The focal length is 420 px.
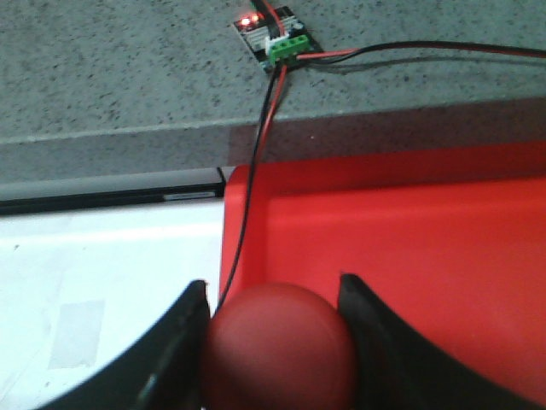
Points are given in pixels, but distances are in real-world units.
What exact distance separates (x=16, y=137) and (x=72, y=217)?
99mm

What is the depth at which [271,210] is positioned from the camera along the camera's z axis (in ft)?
0.964

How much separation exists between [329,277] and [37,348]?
0.630ft

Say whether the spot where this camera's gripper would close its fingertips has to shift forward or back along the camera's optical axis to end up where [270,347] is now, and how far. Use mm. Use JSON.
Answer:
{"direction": "back", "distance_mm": 24}

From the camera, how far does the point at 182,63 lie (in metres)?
0.246

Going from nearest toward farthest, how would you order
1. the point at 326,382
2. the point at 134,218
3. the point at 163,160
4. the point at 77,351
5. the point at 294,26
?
the point at 326,382
the point at 294,26
the point at 163,160
the point at 77,351
the point at 134,218

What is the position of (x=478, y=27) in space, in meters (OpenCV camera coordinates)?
(0.112, -0.090, 0.229)

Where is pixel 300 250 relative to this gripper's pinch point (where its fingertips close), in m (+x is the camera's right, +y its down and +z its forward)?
(0.017, 0.005, 0.162)

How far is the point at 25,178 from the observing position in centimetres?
26.0

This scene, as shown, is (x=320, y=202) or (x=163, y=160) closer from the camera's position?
(x=163, y=160)

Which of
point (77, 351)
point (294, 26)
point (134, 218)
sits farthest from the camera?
point (134, 218)

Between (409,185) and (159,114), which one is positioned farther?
(409,185)

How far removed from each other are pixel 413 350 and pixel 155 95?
20.1cm

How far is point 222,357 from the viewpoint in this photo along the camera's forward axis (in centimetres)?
9.2

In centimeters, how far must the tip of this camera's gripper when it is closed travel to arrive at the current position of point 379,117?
13.2

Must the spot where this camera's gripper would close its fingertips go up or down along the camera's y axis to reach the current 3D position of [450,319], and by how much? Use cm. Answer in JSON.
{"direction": "down", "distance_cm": 4.0}

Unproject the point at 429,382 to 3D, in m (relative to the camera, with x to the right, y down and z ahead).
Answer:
(0.025, 0.030, 0.067)

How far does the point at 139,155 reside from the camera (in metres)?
0.242

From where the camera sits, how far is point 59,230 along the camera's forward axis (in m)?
0.314

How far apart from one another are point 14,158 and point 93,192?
78mm

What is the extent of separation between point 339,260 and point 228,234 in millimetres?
74

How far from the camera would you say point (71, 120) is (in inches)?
9.21

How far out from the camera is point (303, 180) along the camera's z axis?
283mm

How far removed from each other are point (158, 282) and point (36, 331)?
8.4cm

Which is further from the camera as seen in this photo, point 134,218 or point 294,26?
point 134,218

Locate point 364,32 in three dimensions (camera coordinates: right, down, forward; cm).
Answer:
(5.3, -9.1, 23.8)

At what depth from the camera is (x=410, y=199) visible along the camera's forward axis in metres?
0.284
